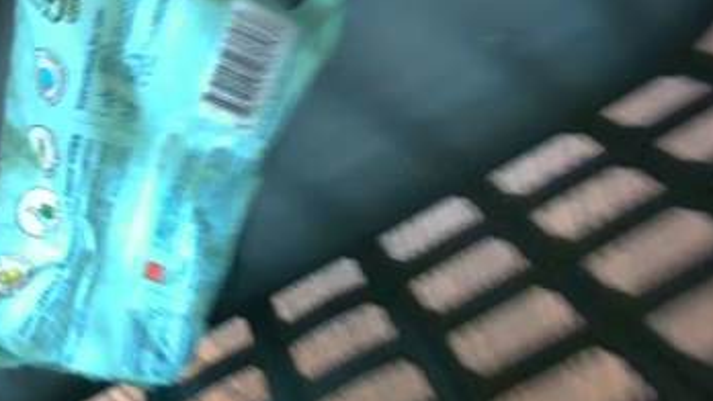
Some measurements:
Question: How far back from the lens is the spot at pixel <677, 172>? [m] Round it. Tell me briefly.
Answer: The z-distance from the camera to the spot at pixel <677, 172> is 0.17 m.

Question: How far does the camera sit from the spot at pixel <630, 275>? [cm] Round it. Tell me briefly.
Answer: In camera coordinates, the spot at pixel <630, 275> has a depth of 15 cm.

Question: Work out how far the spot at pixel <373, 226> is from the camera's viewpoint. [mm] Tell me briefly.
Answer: Looking through the camera, the spot at pixel <373, 226> is about 201 mm away.

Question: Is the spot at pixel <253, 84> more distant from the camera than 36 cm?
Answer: no

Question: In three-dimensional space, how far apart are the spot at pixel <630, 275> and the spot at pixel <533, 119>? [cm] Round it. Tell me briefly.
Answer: Going straight from the spot at pixel <630, 275> to the spot at pixel <533, 119> covers 7 cm.

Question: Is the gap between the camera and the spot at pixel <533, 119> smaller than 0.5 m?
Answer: yes

